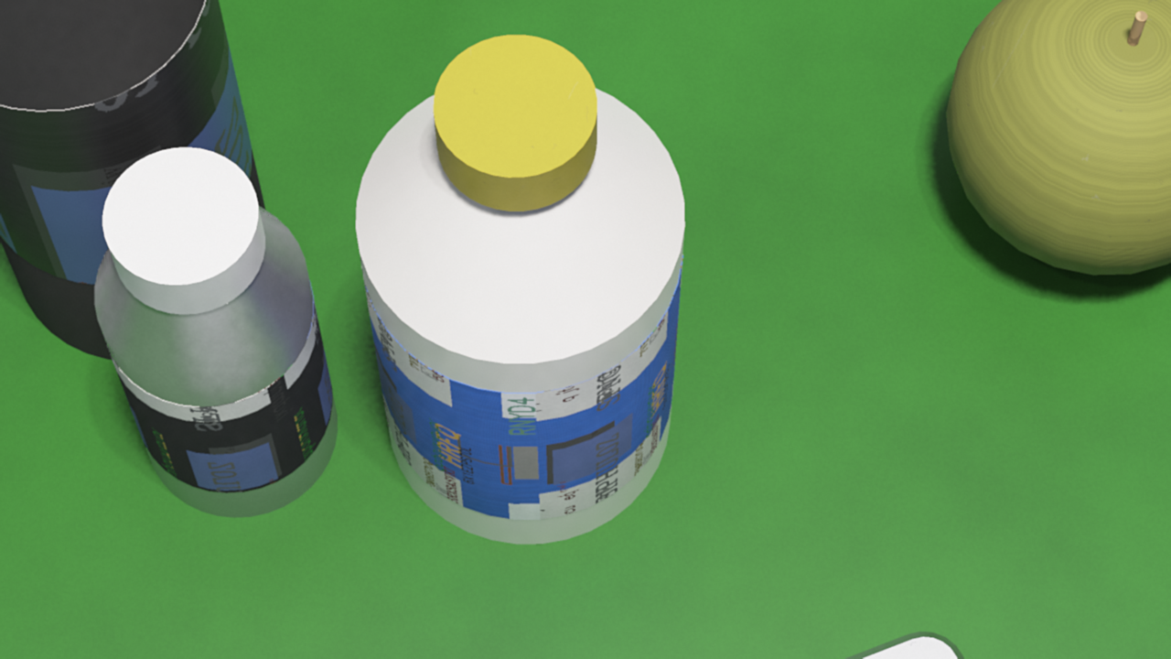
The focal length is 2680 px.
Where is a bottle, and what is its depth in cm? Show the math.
Location: (523, 293)
Endpoints: (366, 289), (680, 289)
Apparent span = 680 - 366 = 314 px
True span ~ 6.2 cm
Distance = focal length * true span / apparent span = 2680 * 6.2 / 314 = 52.9 cm
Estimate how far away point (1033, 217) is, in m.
0.591
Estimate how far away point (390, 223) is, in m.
0.515
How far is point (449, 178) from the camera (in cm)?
49.6
